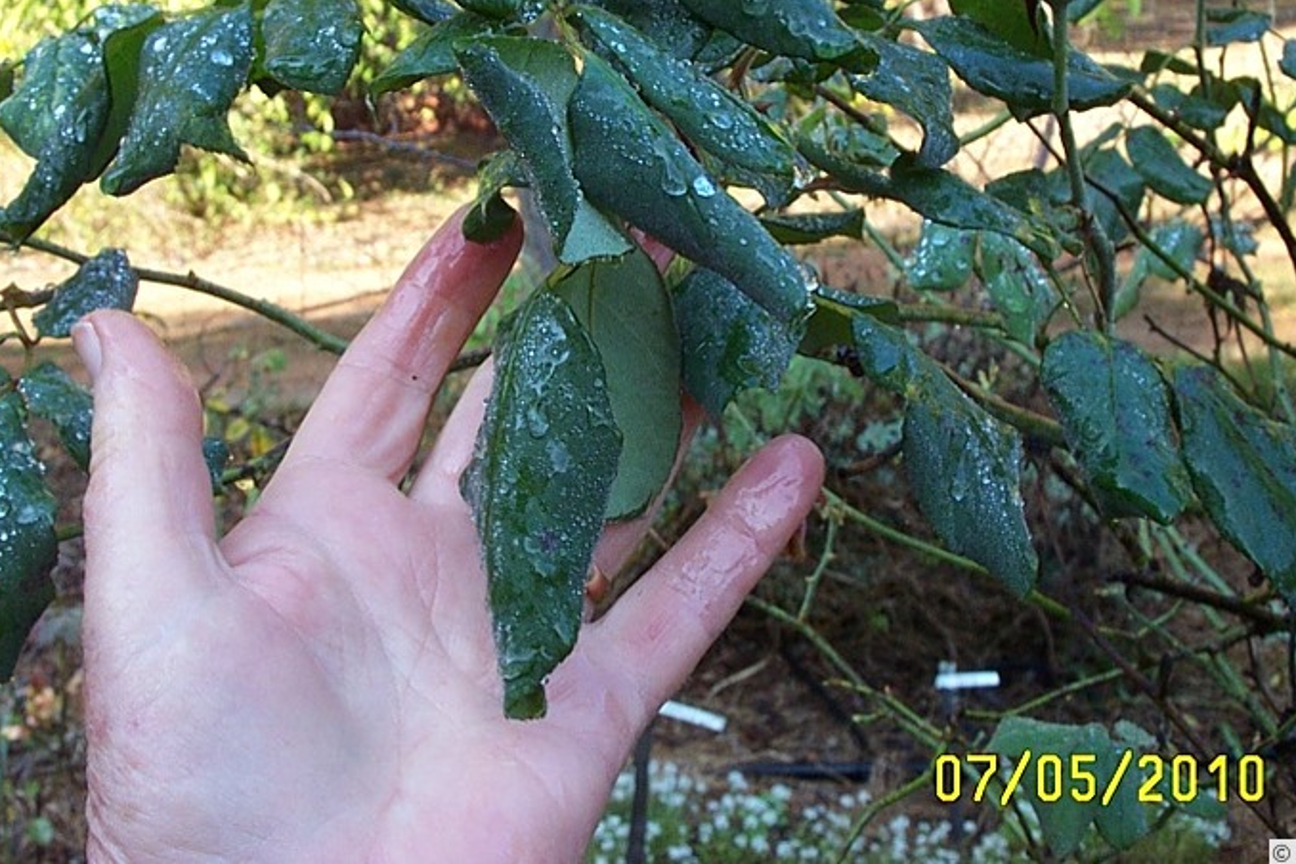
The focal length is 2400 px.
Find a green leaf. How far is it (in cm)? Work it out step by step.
Pixel: (540, 492)
Edges: (528, 717), (551, 293)
Span in pixels = sqrt((551 - 528)^2 + (717 - 293)^2) = 425 px
Real span: about 8.0 cm
Distance = focal length * real span / span in pixels = 2400 * 8.0 / 425 = 45.2 cm
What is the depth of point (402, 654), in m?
0.659
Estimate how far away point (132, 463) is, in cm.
62.2
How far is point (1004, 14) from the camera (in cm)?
59.6
